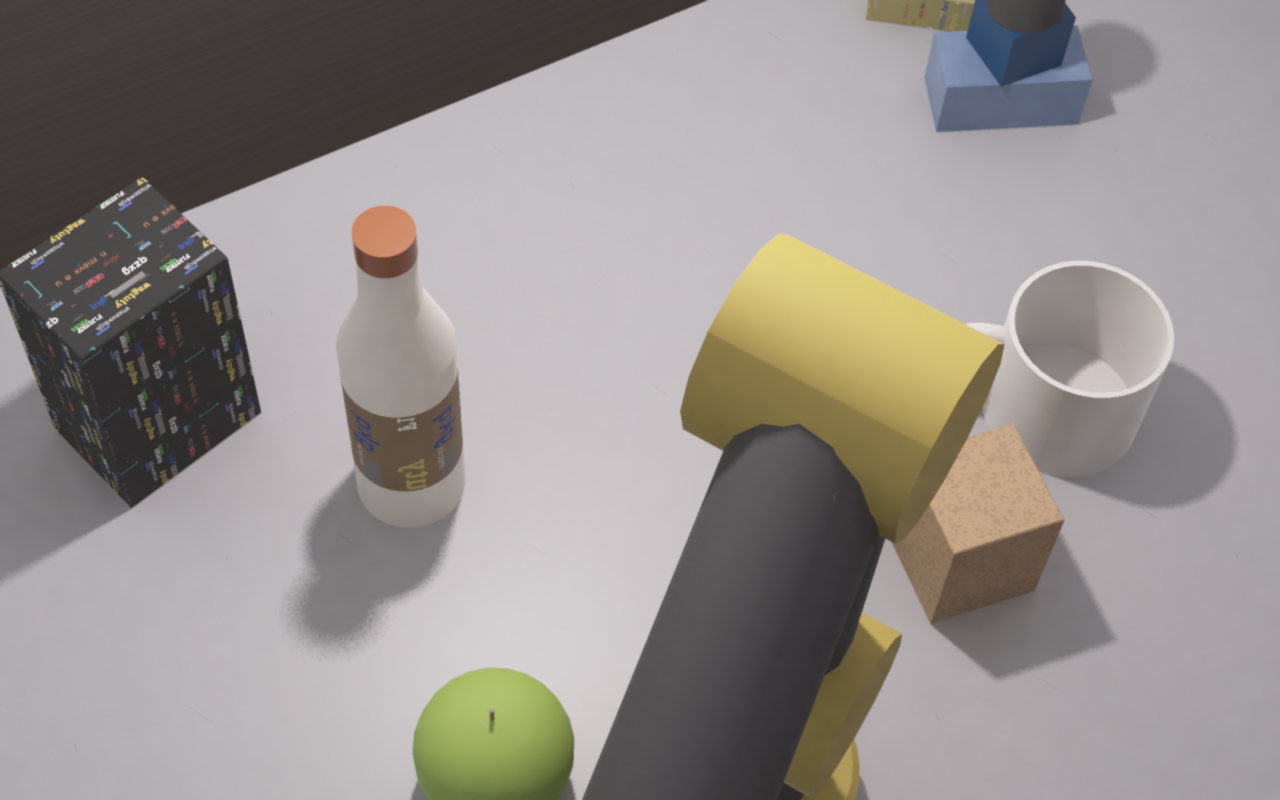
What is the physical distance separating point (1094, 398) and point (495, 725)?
1.194ft

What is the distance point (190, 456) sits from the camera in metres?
1.171

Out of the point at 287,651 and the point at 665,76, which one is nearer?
the point at 287,651

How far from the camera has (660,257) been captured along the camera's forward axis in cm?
126.6

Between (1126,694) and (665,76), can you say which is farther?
(665,76)

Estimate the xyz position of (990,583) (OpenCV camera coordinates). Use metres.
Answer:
(0.186, 0.097, 1.123)

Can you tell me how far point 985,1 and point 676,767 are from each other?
2.228 ft

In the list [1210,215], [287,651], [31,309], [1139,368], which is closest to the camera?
[31,309]

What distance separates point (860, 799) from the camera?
3.565 feet

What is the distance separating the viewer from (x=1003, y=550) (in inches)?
42.98

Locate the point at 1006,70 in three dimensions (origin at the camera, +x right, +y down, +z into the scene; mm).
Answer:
(221, -199, 1277)

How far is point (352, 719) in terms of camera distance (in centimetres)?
110.0

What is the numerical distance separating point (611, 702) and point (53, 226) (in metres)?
0.791

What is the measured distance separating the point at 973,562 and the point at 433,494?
28.9 centimetres

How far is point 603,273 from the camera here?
4.127ft

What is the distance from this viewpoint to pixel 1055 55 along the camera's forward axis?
128.7 cm

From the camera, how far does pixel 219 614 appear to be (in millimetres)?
1129

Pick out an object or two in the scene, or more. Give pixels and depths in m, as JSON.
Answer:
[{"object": "block", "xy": [1008, 105], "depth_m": 1.309}, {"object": "mug", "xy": [1083, 351], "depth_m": 1.235}]
